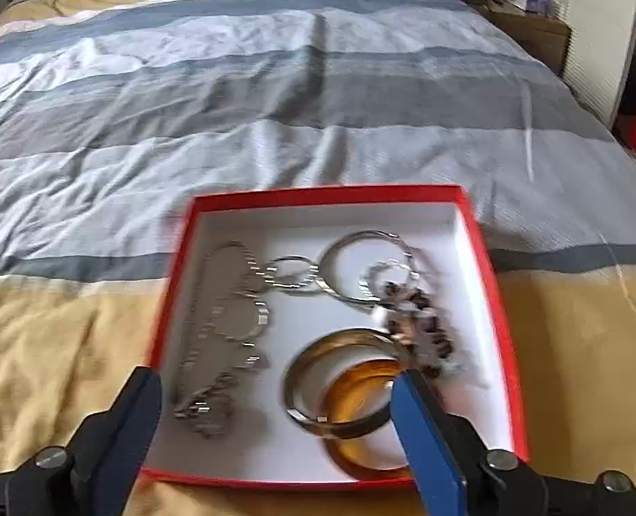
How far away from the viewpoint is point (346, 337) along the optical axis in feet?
0.847

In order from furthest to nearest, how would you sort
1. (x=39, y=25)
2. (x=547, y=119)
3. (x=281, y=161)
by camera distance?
(x=39, y=25)
(x=547, y=119)
(x=281, y=161)

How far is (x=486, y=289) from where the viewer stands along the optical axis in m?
0.250

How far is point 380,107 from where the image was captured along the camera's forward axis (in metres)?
0.464

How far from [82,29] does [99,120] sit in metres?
0.781

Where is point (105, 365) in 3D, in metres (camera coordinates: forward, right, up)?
(0.250, -0.140, -0.072)

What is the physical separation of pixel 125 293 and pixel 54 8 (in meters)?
1.530

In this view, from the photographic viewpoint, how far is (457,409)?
0.228 m

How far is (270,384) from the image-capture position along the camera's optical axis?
248 mm

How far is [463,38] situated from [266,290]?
637 millimetres

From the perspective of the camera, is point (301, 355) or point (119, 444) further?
point (301, 355)

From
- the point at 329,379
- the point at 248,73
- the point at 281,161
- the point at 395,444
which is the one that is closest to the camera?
the point at 395,444

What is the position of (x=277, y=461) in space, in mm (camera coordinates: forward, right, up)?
(216, -20, -113)

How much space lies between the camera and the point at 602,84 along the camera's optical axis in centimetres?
117.3

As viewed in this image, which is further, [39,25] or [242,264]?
[39,25]

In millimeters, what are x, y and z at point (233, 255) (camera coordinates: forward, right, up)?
(315, -63, 2)

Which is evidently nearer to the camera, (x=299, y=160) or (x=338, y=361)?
(x=338, y=361)

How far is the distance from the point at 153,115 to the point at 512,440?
0.503m

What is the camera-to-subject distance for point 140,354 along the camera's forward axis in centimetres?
25.4

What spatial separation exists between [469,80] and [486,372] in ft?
1.402

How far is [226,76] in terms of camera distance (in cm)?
55.0

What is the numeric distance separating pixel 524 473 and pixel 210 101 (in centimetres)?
51.4

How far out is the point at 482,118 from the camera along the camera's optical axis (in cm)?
44.1
